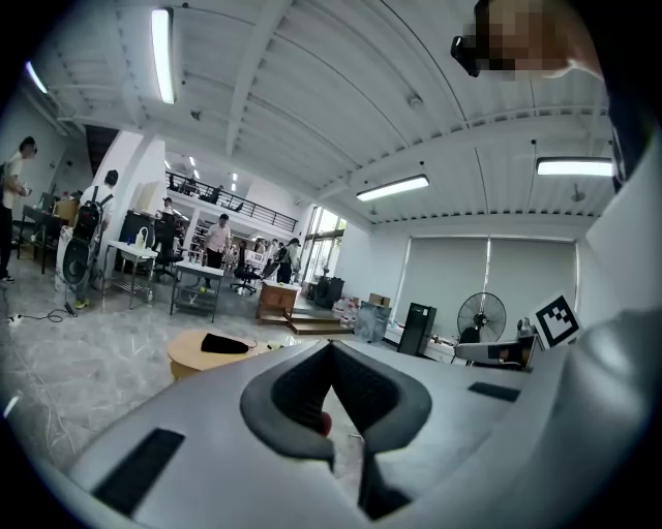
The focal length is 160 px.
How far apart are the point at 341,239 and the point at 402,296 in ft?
10.233

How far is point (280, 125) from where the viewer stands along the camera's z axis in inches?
66.07

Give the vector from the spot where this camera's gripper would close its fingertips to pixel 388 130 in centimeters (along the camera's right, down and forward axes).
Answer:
(69.6, -163.1, 133.0)

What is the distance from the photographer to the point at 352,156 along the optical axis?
206.8 centimetres

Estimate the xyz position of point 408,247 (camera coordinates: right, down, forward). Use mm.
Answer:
(1994, -419, 3662)

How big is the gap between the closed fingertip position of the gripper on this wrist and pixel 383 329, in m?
3.713

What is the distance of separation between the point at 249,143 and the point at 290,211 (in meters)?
4.330

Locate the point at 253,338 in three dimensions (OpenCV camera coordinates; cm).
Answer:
(-111.5, 111.4, 207.2)

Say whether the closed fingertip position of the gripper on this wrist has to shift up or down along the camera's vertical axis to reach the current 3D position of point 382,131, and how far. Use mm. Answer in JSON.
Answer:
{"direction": "up", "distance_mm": 1642}

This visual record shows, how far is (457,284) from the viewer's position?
104.59 inches

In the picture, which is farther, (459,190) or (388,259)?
(388,259)

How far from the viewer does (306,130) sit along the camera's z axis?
1717mm

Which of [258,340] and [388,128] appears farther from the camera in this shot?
[258,340]

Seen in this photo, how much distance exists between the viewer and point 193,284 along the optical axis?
82.52 inches

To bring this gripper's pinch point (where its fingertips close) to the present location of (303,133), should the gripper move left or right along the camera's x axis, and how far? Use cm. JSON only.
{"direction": "left", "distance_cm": 35.8}

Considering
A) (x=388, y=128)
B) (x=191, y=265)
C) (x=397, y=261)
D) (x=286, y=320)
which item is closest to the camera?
(x=388, y=128)

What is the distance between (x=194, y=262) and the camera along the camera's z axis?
83.21 inches

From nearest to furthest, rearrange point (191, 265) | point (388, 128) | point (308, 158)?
1. point (388, 128)
2. point (191, 265)
3. point (308, 158)

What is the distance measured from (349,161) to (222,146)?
2.244 m

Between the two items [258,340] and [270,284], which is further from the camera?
[270,284]

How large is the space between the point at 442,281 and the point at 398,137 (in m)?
2.882

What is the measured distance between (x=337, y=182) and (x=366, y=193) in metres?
0.715

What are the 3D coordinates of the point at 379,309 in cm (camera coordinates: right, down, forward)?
(107.9, 97.7, 318.3)

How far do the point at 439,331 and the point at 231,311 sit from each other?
4.148 meters

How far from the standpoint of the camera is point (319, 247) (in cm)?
647.5

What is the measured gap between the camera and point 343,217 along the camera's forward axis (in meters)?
3.892

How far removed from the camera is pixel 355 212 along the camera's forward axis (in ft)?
13.182
